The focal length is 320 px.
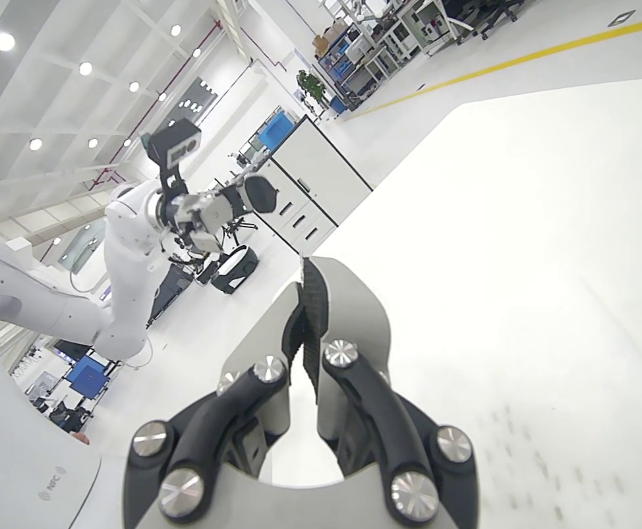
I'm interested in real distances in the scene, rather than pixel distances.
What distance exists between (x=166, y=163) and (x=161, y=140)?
2.7cm

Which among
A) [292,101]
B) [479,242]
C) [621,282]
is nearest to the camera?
[621,282]

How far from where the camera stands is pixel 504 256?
323 millimetres

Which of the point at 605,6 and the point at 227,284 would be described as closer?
the point at 605,6

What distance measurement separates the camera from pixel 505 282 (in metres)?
0.30

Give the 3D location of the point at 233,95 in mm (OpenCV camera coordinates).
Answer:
(-1597, -3167, 5782)

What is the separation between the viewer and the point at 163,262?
0.54 metres

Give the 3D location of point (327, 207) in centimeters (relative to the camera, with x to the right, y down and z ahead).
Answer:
(5.5, -44.8, 245.6)

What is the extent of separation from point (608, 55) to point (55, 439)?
257.9cm

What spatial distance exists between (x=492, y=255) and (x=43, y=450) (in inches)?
21.76

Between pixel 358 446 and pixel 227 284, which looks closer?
pixel 358 446

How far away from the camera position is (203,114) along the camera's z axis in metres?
5.76

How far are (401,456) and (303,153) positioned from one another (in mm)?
2387

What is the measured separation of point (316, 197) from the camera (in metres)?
2.42

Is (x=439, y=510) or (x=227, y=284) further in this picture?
(x=227, y=284)

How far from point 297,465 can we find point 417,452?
0.32 metres

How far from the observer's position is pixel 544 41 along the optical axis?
2.39m

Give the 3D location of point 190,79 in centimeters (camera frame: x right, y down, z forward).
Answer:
(-236.2, -343.6, 559.7)

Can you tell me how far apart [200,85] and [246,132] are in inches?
46.91

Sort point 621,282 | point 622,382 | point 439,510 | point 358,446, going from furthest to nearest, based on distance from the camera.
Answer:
point 621,282
point 622,382
point 358,446
point 439,510

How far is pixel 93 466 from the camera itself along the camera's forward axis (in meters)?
0.34

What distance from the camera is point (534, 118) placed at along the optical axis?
17.89 inches

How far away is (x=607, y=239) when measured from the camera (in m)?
0.26
